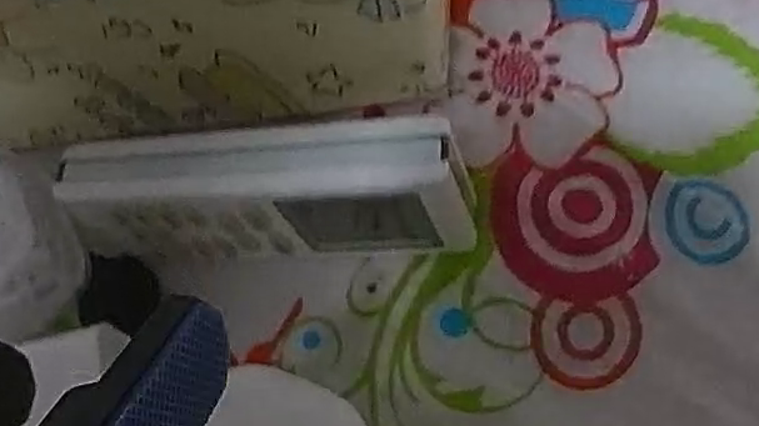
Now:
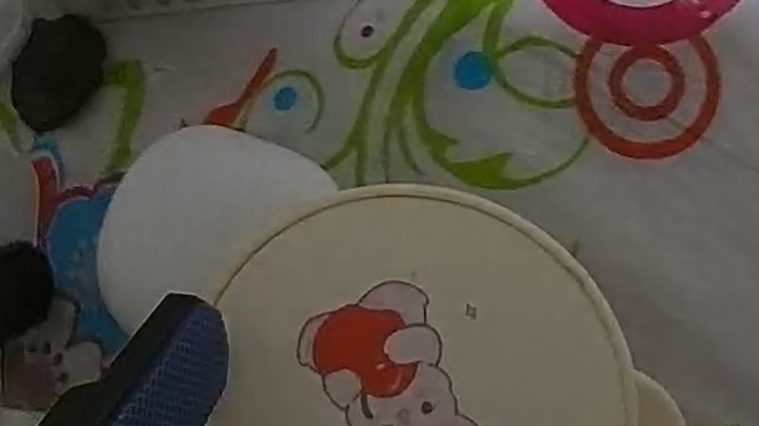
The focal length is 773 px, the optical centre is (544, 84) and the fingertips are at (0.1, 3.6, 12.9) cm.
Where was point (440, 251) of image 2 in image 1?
out of view
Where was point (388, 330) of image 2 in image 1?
out of view
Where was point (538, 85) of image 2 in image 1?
[504, 334]
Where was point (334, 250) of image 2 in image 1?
out of view
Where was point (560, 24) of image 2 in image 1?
[520, 286]
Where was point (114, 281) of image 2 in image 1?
out of view
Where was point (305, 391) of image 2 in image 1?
out of view
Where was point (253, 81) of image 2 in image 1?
[284, 325]
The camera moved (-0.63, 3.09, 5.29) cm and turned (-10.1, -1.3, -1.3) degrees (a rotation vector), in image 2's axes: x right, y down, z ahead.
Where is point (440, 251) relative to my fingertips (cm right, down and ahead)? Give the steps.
In image 1: out of view, so can't triangulate
Depth by eye ≈ 11.9 cm
Right of the camera = (x - centre x) × depth / focal length = (440 - 544) × 11.9 / 773 = -1.6 cm
Down from the camera = (y - centre y) × depth / focal length = (251 - 84) × 11.9 / 773 = 2.6 cm
From the fingertips = (right, down, depth) - fingertips = (-1.6, 2.6, 11.9) - (0.1, 3.6, 12.9) = (-1.7, -1.0, -1.0) cm
Between the fingers? maybe
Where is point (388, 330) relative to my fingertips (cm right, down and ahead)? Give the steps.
In image 1: out of view, so can't triangulate
Depth by eye ≈ 11.4 cm
Right of the camera ≈ -2.4 cm
Down from the camera ≈ 3.8 cm
From the fingertips = (right, down, depth) - fingertips = (-2.4, 3.8, 11.4) - (0.1, 3.6, 12.9) = (-2.5, 0.2, -1.5) cm
Between the fingers? maybe
